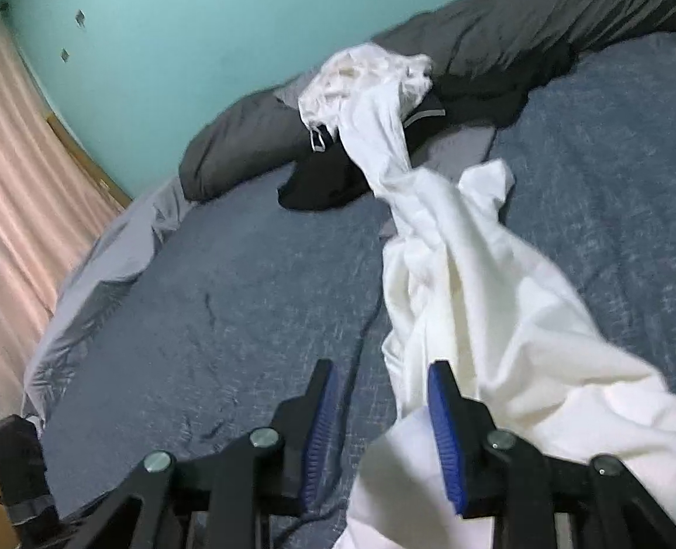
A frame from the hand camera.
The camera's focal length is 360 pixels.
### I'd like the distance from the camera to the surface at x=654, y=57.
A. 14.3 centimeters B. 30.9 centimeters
B

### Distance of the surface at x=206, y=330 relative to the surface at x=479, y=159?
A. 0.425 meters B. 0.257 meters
A

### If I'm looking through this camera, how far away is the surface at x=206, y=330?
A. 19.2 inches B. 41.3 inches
A

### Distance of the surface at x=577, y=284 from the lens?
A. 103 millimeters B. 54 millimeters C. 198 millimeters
C

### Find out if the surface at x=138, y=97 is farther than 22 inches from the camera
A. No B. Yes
B

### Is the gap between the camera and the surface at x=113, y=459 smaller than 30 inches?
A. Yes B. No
A

